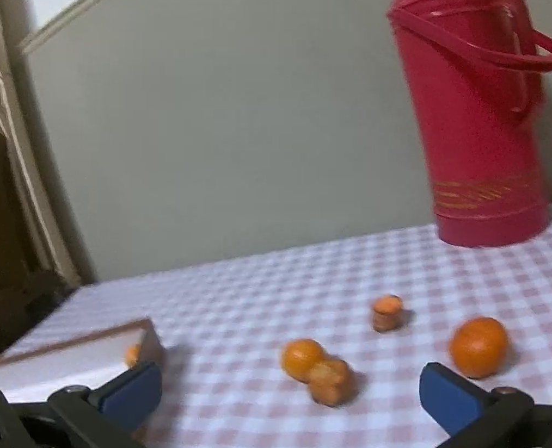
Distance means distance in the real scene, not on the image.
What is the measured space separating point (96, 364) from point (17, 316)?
39.6 centimetres

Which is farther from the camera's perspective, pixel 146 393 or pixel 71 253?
pixel 71 253

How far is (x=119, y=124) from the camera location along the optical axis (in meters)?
0.69

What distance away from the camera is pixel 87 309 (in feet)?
2.04

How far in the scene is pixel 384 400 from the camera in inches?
9.61

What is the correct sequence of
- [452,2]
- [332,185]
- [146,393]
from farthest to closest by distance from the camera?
1. [332,185]
2. [452,2]
3. [146,393]

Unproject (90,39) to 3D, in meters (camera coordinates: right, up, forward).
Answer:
(-0.350, 0.357, 0.657)

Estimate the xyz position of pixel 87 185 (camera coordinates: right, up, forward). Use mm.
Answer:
(-376, 85, 750)

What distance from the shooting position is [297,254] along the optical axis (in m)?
0.58

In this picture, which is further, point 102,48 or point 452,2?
point 102,48

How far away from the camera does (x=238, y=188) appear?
0.65m

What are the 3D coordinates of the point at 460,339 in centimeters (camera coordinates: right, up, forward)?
(11.7, -7.1, 23.1)

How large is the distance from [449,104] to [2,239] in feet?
2.65

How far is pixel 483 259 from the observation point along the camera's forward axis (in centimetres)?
39.3

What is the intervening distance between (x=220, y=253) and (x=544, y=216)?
1.673 ft

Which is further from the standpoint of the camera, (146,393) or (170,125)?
(170,125)

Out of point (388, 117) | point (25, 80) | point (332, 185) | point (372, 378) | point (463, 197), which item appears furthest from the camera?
point (25, 80)

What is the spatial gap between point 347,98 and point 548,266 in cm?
35.7

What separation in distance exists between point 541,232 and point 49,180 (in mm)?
883

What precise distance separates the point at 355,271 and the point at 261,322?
0.13m

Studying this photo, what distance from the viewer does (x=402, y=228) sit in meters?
0.59

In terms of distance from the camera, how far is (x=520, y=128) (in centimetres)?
37.2

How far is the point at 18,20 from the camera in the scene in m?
0.71
